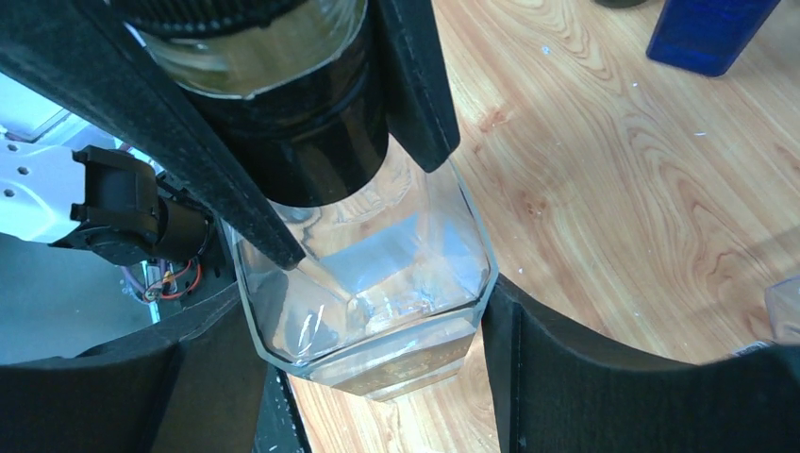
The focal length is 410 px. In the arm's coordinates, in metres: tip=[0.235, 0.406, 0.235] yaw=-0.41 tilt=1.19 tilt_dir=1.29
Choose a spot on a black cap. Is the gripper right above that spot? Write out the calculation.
Black cap: at (162, 25)
Where the gripper would land: (379, 277)
Error right in the picture ≈ 0.014 m (as if seen from straight overhead; perspective puts the point's pixel left of the landing spot)
Error up in the picture ≈ 0.010 m
Picture right, in the arm's axes = (cos(yaw), sin(yaw)) = (cos(-0.41), sin(-0.41)) = (0.917, -0.399)
Picture up, in the arm's axes = (-sin(yaw), cos(yaw)) = (0.399, 0.917)
Move = error right · picture right + error up · picture up = 0.014 · (0.917, -0.399) + 0.010 · (0.399, 0.917) = (0.017, 0.004) m
Target = tip + move = (0.235, 0.406) + (0.017, 0.004) = (0.252, 0.410) m
Length of the move = √(0.017² + 0.004²) = 0.017 m
Lined up (within 0.02 m)? 0.017 < 0.02, so yes
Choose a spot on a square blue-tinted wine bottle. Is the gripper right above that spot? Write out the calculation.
Square blue-tinted wine bottle: at (707, 28)
Where the gripper would land: (379, 277)
Error right in the picture ≈ 0.189 m
Error up in the picture ≈ 0.191 m
Picture right, in the arm's axes = (cos(yaw), sin(yaw)) = (cos(-0.41), sin(-0.41)) = (0.917, -0.399)
Picture up, in the arm's axes = (-sin(yaw), cos(yaw)) = (0.399, 0.917)
Move = error right · picture right + error up · picture up = 0.189 · (0.917, -0.399) + 0.191 · (0.399, 0.917) = (0.250, 0.100) m
Target = tip + move = (0.235, 0.406) + (0.250, 0.100) = (0.485, 0.506) m
Length of the move = √(0.250² + 0.100²) = 0.269 m
Lined up (within 0.02 m)? 0.269 ≥ 0.02, so no
